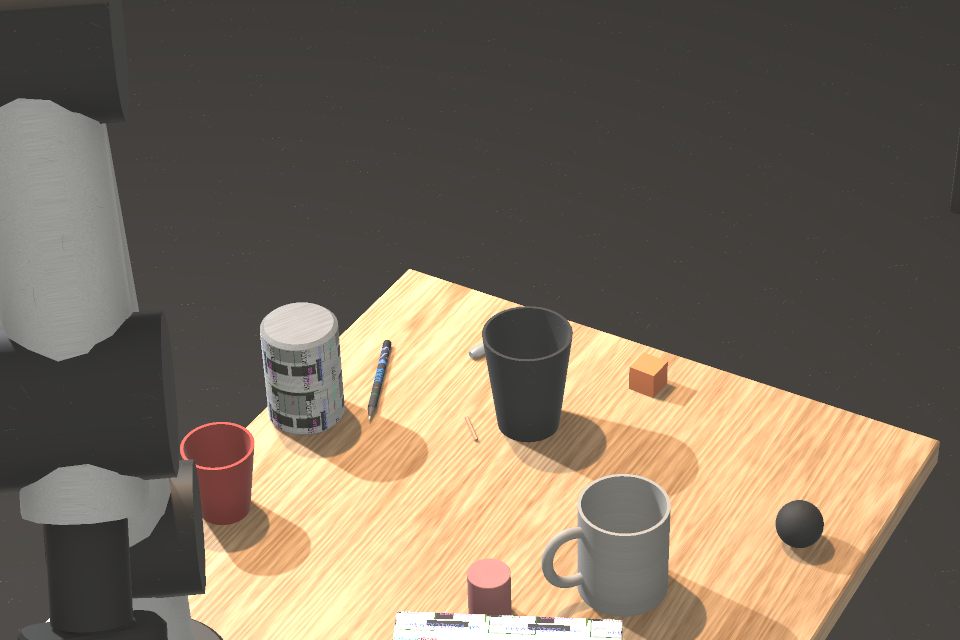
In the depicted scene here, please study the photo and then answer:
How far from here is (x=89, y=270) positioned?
1333mm

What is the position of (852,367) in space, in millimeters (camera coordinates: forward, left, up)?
(3345, -570, -73)

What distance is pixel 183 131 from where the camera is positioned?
12.933ft

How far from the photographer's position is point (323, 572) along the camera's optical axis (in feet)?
6.391

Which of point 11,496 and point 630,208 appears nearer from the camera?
point 11,496

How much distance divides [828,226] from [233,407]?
1056 millimetres

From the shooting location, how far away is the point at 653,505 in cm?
190.3

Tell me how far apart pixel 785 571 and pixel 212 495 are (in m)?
0.517

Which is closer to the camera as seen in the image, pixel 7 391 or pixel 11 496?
pixel 7 391

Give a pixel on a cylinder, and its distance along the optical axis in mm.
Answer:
[489, 588], 1859 mm

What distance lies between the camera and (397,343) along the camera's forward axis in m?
2.214

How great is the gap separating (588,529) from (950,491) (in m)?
1.387

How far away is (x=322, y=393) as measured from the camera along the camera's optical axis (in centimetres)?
207.3

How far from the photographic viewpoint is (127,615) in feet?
4.548

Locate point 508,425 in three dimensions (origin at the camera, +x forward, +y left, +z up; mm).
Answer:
(2078, -27, -100)

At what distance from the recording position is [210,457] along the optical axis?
2.014 meters

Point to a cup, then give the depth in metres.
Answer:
(222,469), 1.949 metres

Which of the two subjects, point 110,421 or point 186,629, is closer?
point 110,421

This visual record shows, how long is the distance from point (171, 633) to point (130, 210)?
2072 mm
